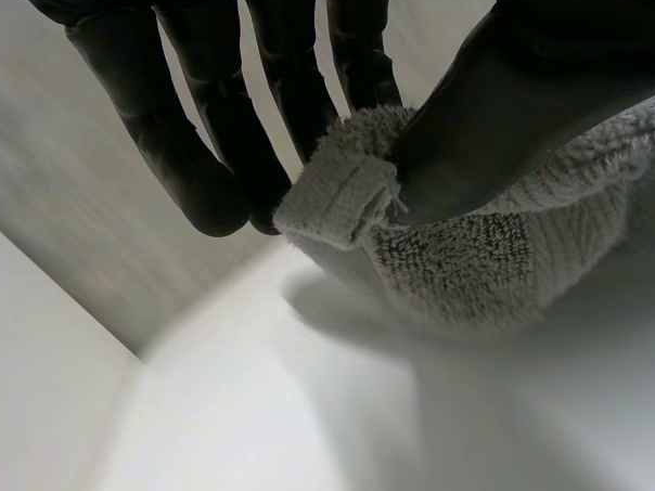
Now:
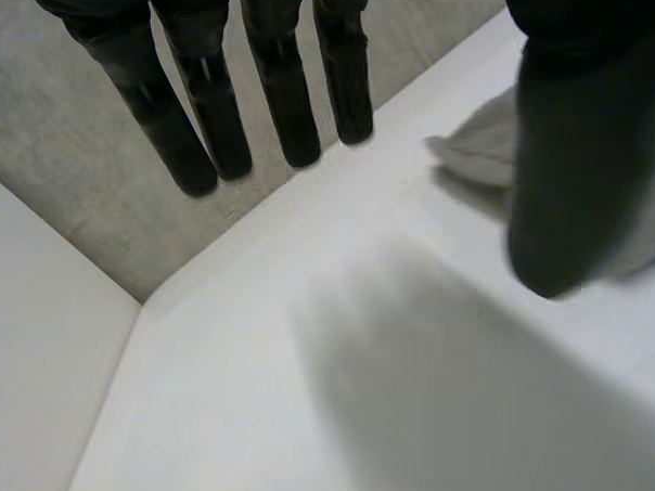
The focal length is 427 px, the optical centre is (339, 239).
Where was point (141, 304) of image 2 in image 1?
[135, 353]
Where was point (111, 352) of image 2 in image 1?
[108, 399]
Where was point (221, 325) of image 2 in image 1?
[210, 374]
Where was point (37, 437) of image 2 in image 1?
[46, 475]
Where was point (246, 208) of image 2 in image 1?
[234, 266]
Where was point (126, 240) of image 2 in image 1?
[124, 295]
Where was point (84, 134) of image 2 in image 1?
[92, 203]
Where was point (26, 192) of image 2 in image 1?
[37, 253]
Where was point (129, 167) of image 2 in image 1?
[130, 231]
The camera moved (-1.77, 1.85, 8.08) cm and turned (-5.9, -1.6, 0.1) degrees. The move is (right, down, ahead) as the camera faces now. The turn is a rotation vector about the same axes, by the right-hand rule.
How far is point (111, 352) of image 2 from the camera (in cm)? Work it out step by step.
In image 1: (108, 399)
Lens distortion: small
Corrected for the turn = (108, 399) rotated by (5.9, 1.6, -0.1) degrees = (130, 349)
Parallax in x = 130 - 111 = 19 px
Pixels from centre = 130 - 339 = -209 px
Depth = (focal length * move right - pixels from centre * move ahead) / parallax = (427 * (-1.77) - (-209) * 8.08) / 19 = (-755.79 - (-1688.72)) / 19 = 932.93 / 19 = 49.1 cm
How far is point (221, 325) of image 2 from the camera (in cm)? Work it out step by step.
In image 1: (210, 374)
Lens distortion: small
Corrected for the turn = (210, 374) rotated by (5.9, 1.6, -0.1) degrees = (226, 326)
Parallax in x = 226 - 221 = 5 px, too small to triangulate
Estimated depth ≈ 36.6 cm
